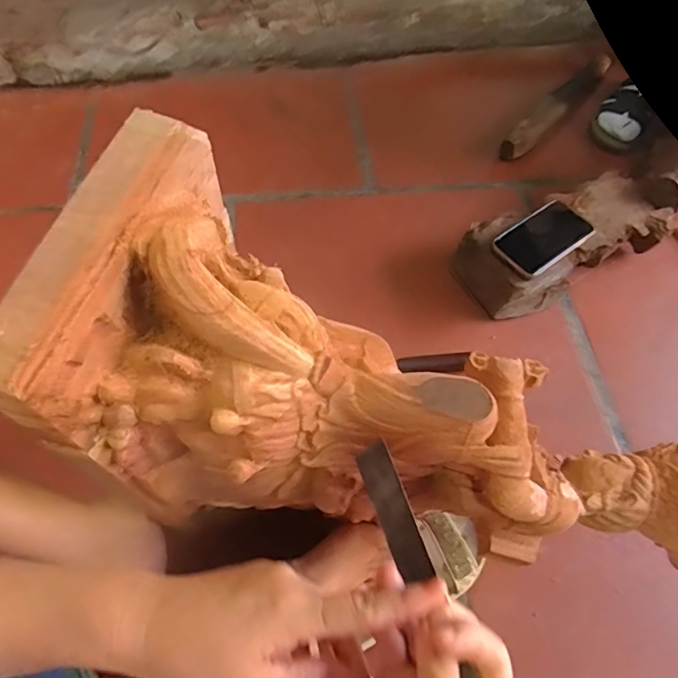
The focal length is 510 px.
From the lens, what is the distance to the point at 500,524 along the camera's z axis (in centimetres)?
41.6

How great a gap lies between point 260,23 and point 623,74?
74.5 cm

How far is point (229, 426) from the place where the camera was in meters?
0.323

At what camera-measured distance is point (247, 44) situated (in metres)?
1.009

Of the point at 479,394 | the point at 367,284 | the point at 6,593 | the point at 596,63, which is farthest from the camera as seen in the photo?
the point at 596,63

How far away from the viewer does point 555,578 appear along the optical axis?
1.879 feet

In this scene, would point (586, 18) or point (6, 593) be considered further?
point (586, 18)

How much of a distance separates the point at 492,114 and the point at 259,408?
0.877 metres

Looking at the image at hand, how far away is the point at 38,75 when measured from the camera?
3.238 ft

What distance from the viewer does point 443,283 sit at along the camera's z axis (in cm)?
79.0

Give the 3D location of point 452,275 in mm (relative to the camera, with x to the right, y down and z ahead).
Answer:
(177, -98, 793)

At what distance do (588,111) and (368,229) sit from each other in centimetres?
52.8

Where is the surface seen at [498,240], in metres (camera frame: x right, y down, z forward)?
(0.217, -0.134, 0.691)

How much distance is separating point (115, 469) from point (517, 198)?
78.7 cm

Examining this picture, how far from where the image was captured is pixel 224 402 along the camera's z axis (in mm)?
323

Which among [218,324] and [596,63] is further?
[596,63]

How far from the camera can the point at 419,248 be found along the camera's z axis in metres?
0.823

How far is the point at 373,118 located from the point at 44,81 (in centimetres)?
65.1

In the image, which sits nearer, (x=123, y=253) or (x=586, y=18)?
(x=123, y=253)

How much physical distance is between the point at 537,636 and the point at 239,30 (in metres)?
1.102

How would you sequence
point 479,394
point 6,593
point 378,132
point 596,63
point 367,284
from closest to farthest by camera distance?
point 6,593 < point 479,394 < point 367,284 < point 378,132 < point 596,63

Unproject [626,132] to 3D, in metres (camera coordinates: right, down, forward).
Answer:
(0.520, -0.374, 0.919)

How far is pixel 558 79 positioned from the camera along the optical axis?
3.346 feet
